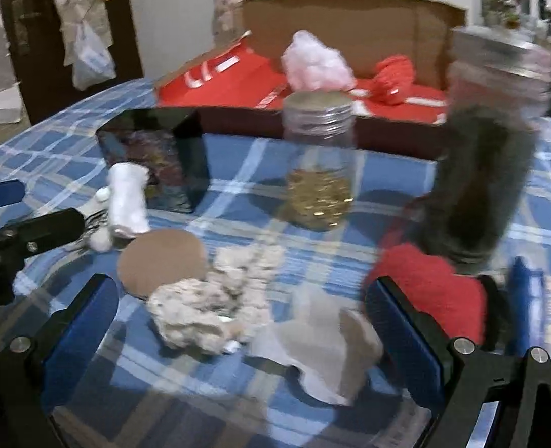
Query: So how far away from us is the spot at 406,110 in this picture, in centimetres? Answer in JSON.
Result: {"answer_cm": 34.8}
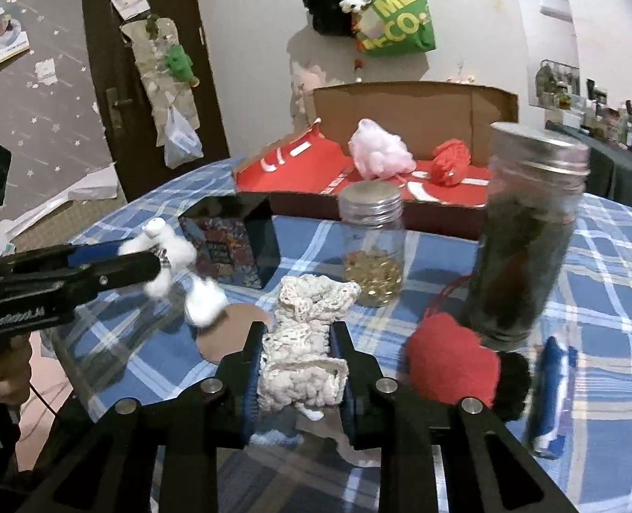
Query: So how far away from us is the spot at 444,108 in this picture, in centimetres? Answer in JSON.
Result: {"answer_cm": 39.1}
